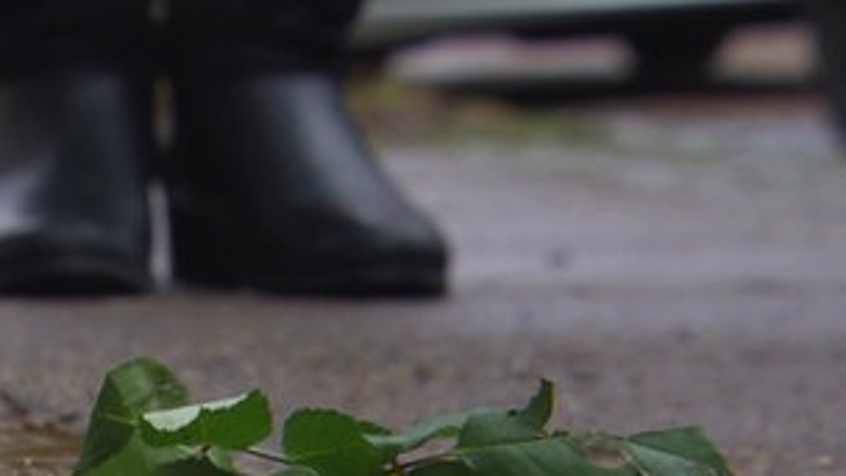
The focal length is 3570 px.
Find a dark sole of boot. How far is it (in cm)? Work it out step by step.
Location: (288, 279)
Endpoints: (173, 254), (443, 288)
Size in the image = √((443 - 173)² + (288 - 254)²) = 272 px
Real size ≈ 9.6 cm
Distance from the camera = focal length · real size / size in the image = 3570 · 9.6 / 272 = 126.0 cm
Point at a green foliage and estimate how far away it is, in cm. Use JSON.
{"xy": [354, 460], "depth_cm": 70.4}
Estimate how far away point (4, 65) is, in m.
1.27
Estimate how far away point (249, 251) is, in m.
1.26
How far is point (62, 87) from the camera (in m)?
1.24
